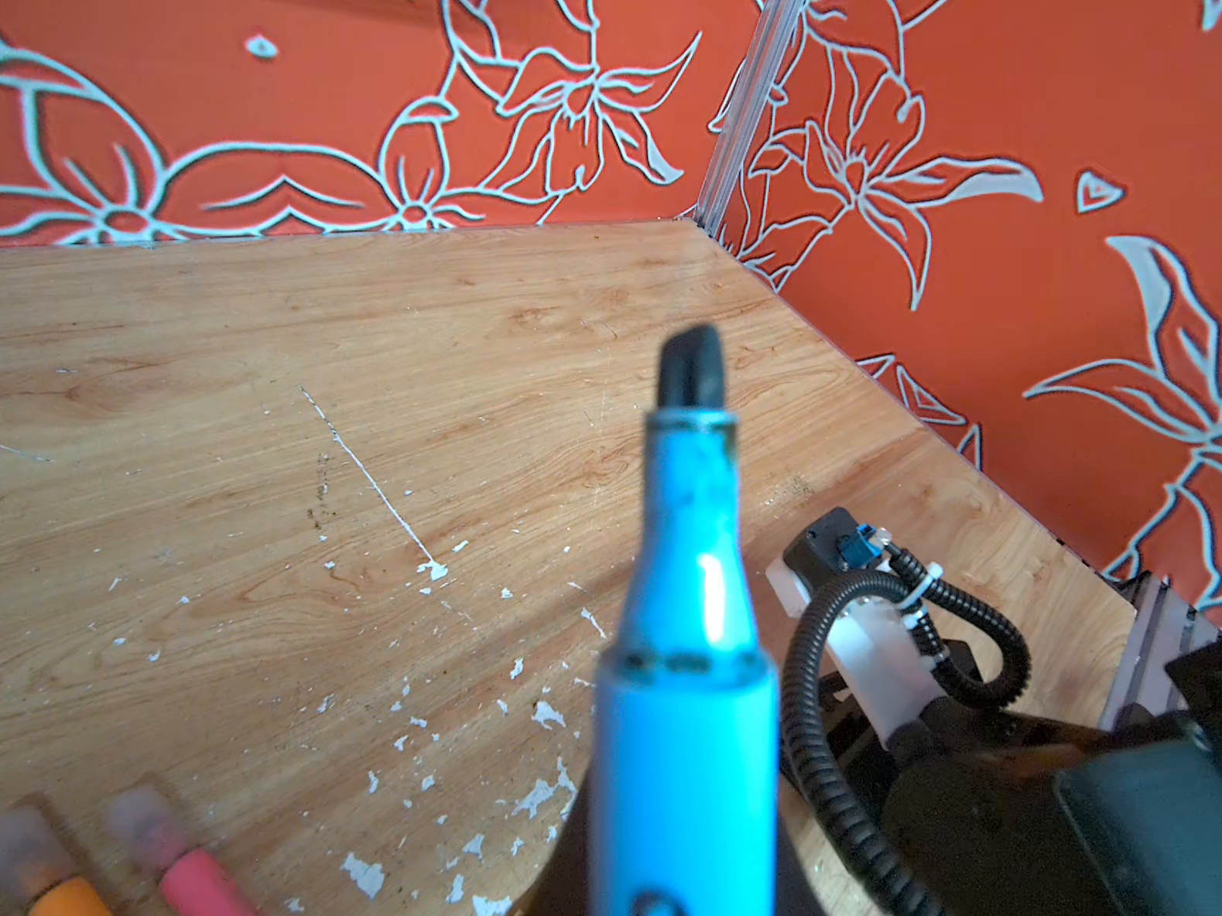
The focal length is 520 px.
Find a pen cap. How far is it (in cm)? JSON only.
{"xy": [142, 823], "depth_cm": 21.2}
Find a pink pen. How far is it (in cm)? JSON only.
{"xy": [198, 887], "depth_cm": 20.1}
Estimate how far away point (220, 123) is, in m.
0.430
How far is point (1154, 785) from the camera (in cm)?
11.6
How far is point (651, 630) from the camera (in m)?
0.060
